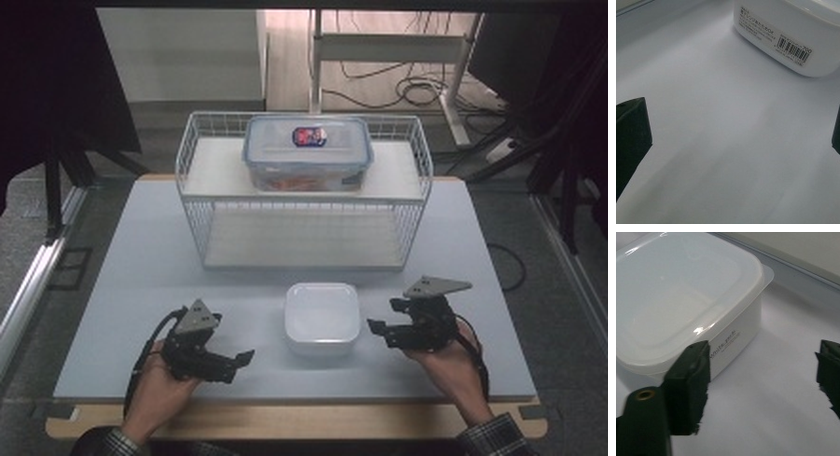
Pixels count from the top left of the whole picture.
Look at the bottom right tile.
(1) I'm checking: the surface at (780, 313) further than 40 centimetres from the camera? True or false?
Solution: False
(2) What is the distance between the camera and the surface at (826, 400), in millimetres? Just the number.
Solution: 145
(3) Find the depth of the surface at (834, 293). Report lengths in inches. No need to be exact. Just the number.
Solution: 8
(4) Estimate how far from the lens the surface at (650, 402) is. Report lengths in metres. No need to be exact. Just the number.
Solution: 0.07
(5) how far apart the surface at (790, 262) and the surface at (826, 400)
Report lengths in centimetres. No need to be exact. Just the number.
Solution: 15
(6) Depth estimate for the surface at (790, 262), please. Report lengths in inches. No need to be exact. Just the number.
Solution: 9
